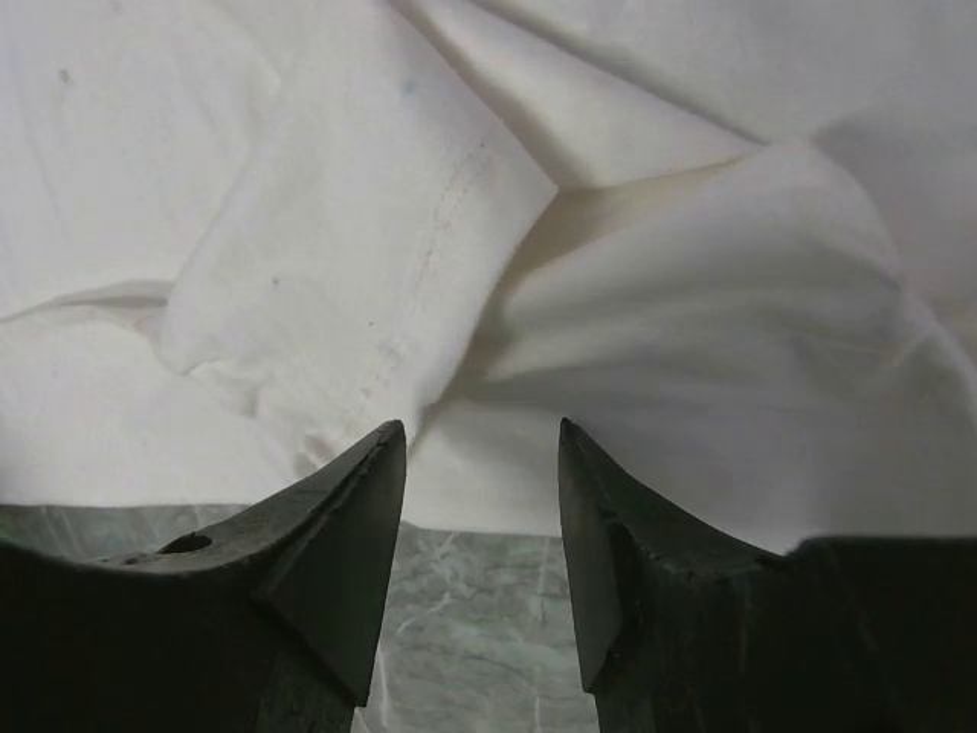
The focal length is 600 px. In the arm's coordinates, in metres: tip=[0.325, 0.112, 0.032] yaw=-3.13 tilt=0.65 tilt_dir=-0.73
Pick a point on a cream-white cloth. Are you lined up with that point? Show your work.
Cream-white cloth: pixel (669, 225)
Going straight down, the gripper lands at: (504, 415)
Error right in the picture: about 0.040 m
Error up in the picture: about 0.056 m
Picture right, in the arm's axes = (cos(yaw), sin(yaw)) = (cos(-3.13), sin(-3.13)) = (-1.000, -0.012)
Picture up, in the arm's axes = (-sin(yaw), cos(yaw)) = (0.012, -1.000)
Move = error right * picture right + error up * picture up = 0.040 * (-1.000, -0.012) + 0.056 * (0.012, -1.000) = (-0.039, -0.056) m
New position = tip + move = (0.325, 0.112) + (-0.039, -0.056) = (0.286, 0.056) m
Length of the move = sqrt((-0.039)^2 + (-0.056)^2) = 0.068 m
Lined up (within 0.02 m)? 0.068 >= 0.02, so no
